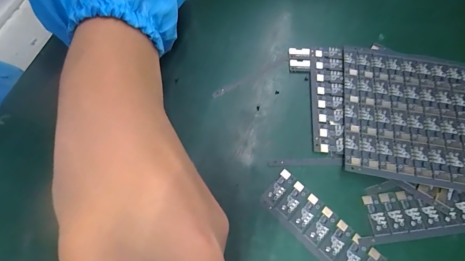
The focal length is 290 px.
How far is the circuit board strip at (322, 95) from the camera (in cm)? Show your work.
Endpoints: (316, 49), (316, 153)
Physical size ≈ 8.5 cm
Size in pixels = 153 - 49 = 104 px
Depth = focal length * physical size / size in pixels = 290 * 8.5 / 104 = 23.7 cm
